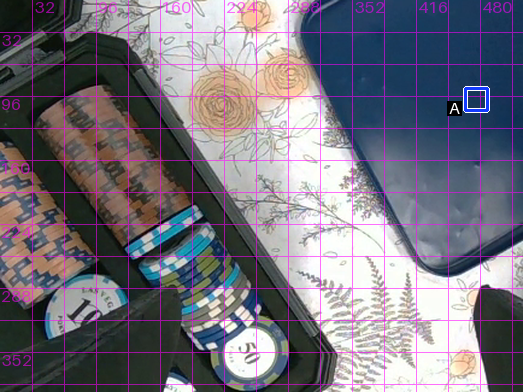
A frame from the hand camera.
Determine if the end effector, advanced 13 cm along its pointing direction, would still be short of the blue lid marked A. yes
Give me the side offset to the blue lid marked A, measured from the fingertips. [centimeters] right by 9.0 cm
